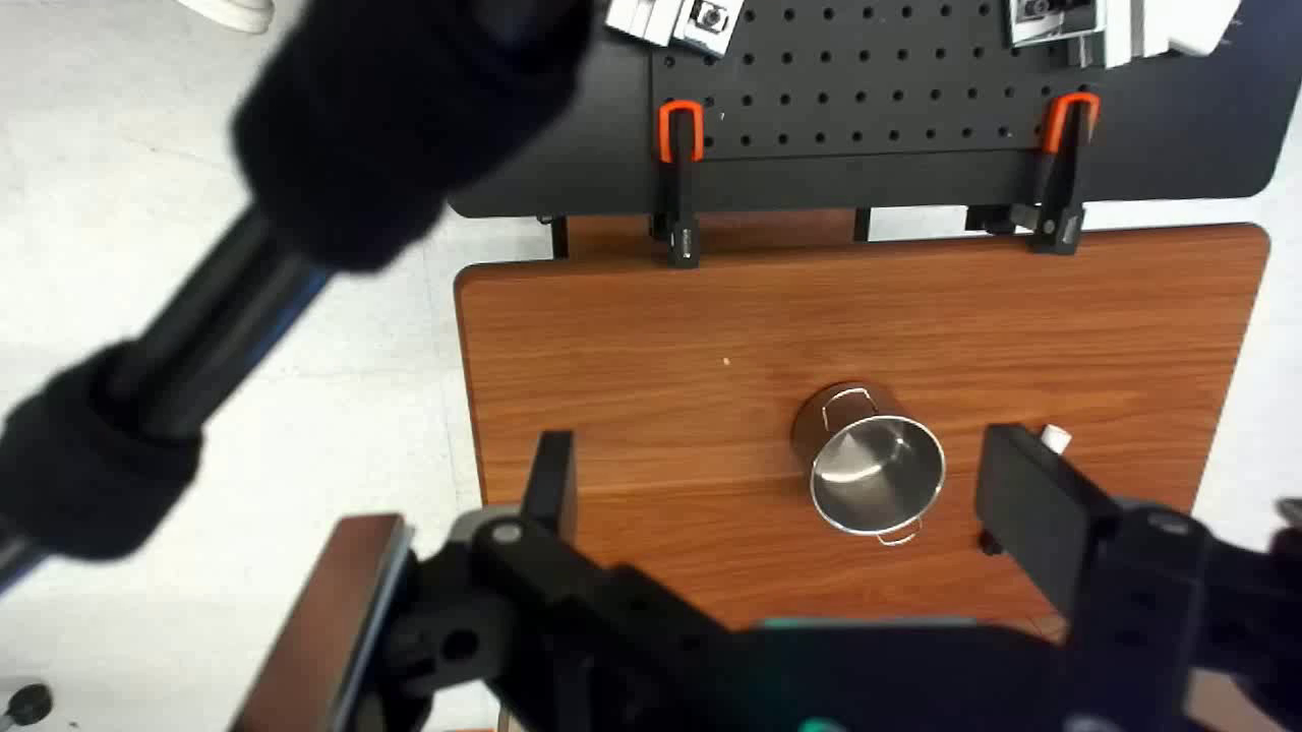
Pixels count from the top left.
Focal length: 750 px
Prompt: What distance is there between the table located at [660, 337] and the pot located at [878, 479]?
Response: The real-world distance between the table and the pot is approximately 21.0 centimeters.

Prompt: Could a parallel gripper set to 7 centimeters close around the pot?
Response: no

